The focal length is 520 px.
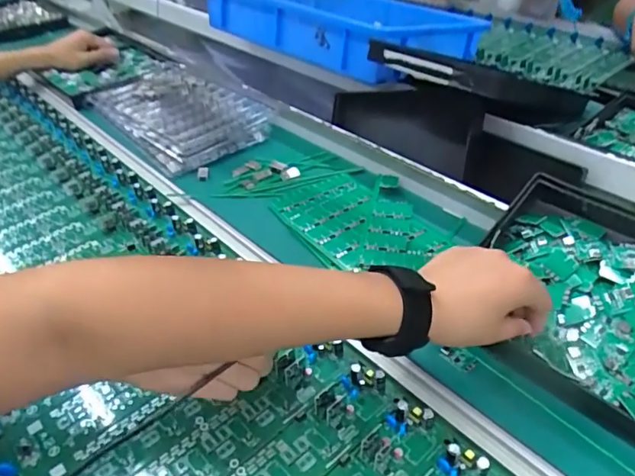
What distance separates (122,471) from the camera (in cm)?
37.7

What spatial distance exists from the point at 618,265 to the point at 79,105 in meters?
0.800

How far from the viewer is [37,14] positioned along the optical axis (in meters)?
1.345

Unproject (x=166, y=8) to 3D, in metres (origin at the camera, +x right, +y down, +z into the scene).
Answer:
(-0.369, -0.559, 1.256)

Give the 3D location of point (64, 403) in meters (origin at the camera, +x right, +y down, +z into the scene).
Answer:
(-0.207, 0.135, 0.422)

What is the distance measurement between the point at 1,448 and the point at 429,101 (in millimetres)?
581

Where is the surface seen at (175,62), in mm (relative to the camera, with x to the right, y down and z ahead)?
(-252, -311, 914)

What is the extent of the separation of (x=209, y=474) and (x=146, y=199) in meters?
0.375

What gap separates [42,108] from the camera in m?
0.866

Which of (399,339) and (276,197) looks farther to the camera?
(276,197)

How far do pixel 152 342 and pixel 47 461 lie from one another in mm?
191

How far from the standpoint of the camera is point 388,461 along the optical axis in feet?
1.210

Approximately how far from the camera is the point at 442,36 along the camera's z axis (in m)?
0.763

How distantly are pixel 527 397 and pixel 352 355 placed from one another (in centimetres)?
14.1

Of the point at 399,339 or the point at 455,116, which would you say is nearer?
the point at 399,339

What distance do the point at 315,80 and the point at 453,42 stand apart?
0.245m

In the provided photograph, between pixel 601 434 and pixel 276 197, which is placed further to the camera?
pixel 276 197

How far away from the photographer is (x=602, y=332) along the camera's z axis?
395mm

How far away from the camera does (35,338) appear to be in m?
0.249

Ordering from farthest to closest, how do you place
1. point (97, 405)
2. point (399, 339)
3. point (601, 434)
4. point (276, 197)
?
point (276, 197), point (97, 405), point (601, 434), point (399, 339)

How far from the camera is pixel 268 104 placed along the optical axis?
0.741 metres

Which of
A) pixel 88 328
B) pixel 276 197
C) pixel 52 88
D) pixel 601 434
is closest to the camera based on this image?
pixel 88 328

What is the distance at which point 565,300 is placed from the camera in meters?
0.420
